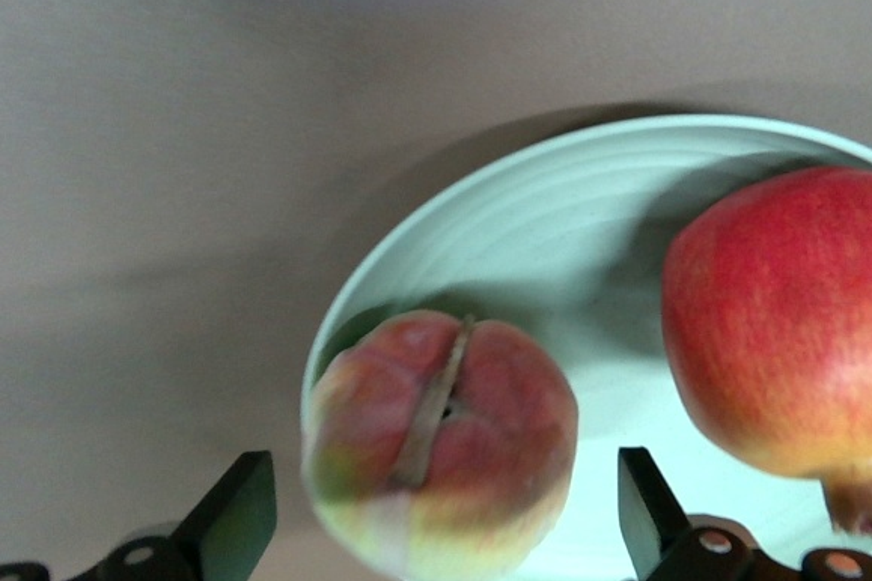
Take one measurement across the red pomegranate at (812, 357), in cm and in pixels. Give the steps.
Physical size ≈ 7.7 cm
Edge pixels: (812, 167), (812, 477)
Size in the image = 477 - 167 = 310 px
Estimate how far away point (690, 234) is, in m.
0.16
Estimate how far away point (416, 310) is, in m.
0.18
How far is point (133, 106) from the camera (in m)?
0.17
